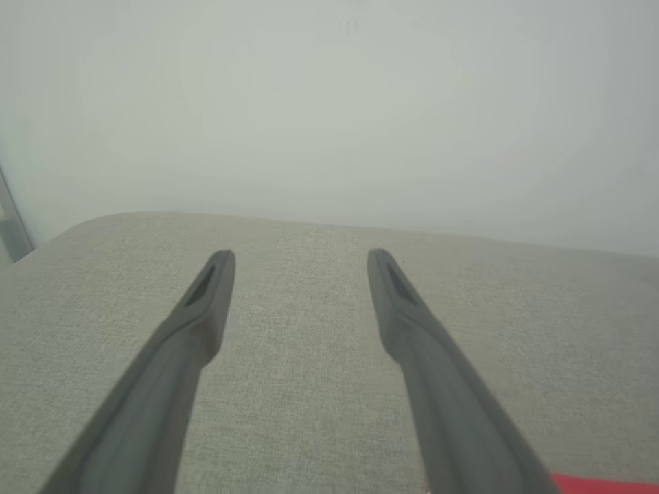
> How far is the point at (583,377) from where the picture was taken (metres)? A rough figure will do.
0.26 m
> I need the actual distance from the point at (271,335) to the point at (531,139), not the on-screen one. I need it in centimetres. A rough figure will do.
56 cm
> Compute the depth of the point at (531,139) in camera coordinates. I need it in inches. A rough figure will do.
23 in
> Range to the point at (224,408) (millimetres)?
223 mm
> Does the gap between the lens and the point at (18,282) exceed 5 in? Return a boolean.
true
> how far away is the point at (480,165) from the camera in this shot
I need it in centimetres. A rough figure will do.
61 cm
